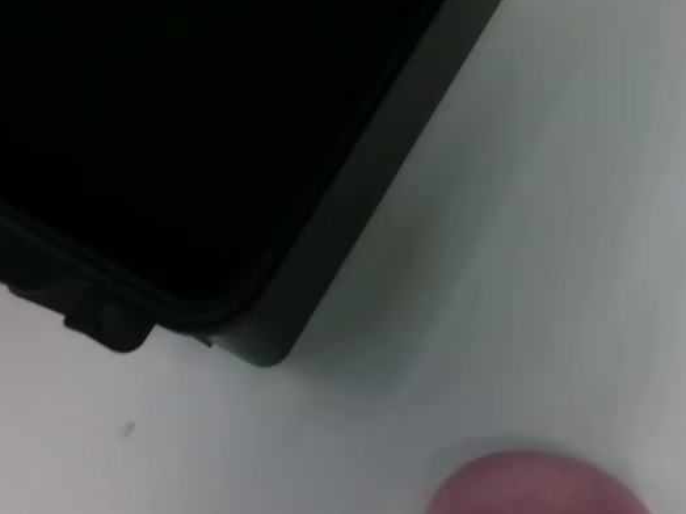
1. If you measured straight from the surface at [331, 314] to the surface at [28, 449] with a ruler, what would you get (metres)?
0.112 m
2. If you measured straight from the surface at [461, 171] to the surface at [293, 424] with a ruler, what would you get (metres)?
0.103 m
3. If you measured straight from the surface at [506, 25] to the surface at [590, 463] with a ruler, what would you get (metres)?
0.152 m
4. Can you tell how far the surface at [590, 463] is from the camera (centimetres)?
24.9 cm or so.
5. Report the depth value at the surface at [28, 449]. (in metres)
Maybe 0.274 m.
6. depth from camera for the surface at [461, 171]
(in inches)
11.1 in, roughly.
